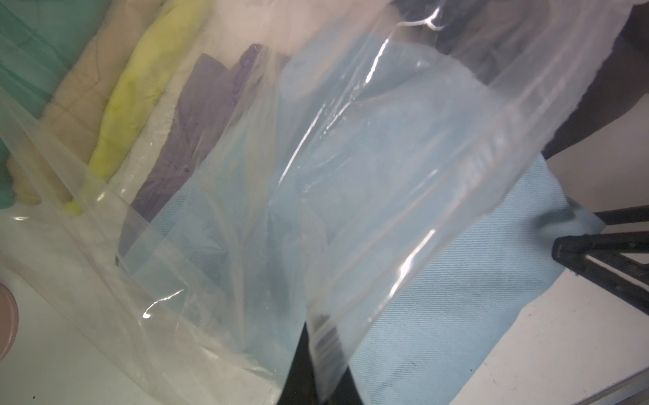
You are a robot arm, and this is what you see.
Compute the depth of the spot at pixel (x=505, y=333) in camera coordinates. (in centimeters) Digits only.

21.4

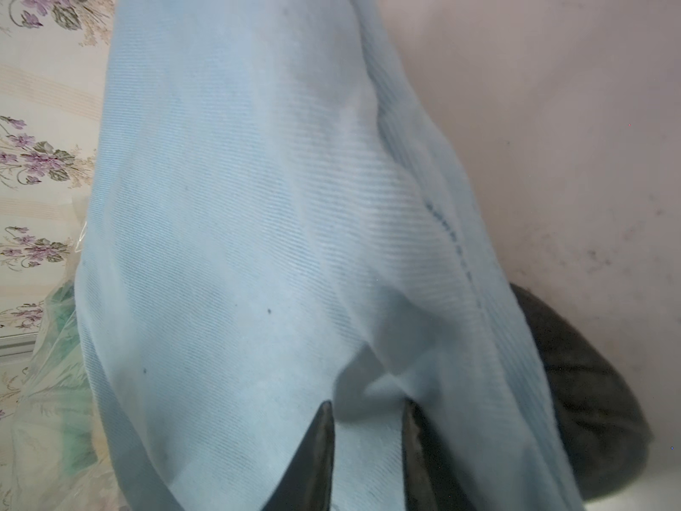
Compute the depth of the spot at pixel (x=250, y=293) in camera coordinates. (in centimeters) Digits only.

11.4

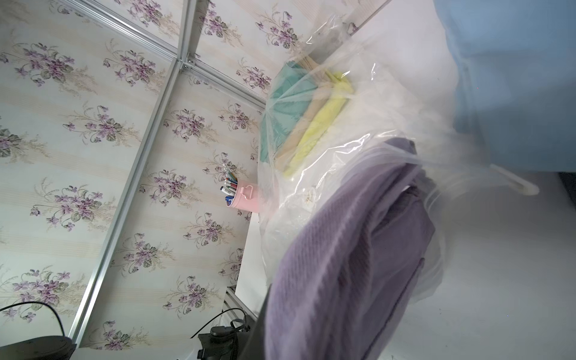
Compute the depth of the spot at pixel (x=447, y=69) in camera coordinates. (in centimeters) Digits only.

29.4

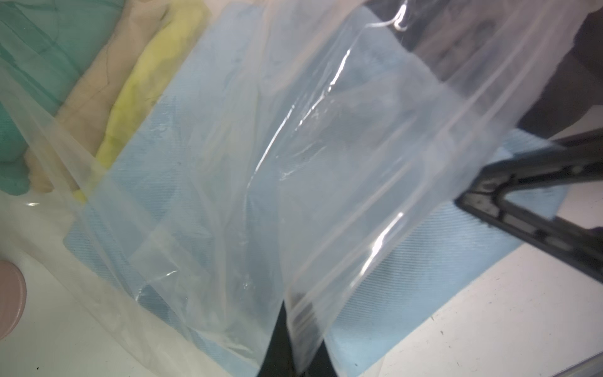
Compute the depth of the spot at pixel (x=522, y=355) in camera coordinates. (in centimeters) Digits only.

21.2

